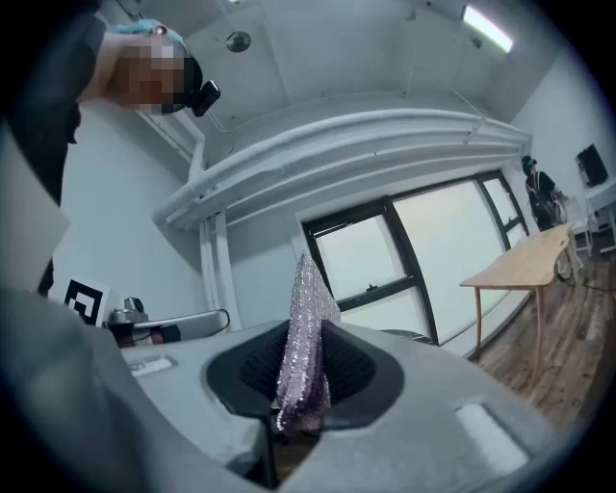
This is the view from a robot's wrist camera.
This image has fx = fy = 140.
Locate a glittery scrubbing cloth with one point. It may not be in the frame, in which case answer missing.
(304, 327)
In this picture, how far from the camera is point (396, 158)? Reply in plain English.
It's about 1168 millimeters away.
